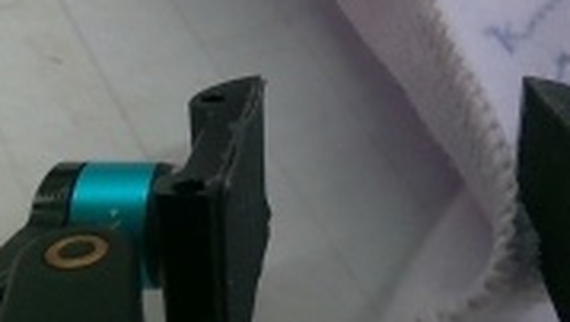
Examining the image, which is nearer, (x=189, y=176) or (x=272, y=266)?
(x=189, y=176)

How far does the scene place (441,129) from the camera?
11.5 centimetres

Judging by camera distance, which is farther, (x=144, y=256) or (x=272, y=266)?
(x=272, y=266)

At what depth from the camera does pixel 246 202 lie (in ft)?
0.271

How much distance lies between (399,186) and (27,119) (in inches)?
2.63

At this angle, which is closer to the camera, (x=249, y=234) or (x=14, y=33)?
(x=249, y=234)

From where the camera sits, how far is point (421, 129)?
0.445 ft

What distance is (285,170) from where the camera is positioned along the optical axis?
0.126 meters

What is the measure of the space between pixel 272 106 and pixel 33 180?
0.145ft

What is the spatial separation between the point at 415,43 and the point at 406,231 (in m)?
0.034

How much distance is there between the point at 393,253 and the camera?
0.122m

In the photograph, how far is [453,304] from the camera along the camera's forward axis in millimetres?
94

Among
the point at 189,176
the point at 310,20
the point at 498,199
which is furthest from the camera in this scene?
the point at 310,20

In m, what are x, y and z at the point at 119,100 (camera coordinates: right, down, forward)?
(-0.030, -0.011, 0.126)

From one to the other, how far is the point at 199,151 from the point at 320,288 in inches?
1.79

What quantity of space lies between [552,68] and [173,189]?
4.00 inches

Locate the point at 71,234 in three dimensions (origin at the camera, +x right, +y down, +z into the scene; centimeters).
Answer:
(-2.2, 0.7, 7.3)

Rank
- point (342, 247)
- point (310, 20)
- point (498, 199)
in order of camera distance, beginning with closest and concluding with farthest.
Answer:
1. point (498, 199)
2. point (342, 247)
3. point (310, 20)

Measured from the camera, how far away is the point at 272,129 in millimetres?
129

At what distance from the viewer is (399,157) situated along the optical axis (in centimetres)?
13.2

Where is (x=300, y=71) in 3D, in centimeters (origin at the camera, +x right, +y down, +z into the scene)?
(0.3, -1.8, 13.8)

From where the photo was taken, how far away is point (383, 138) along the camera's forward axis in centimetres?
13.3

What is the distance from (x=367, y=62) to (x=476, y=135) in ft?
0.145
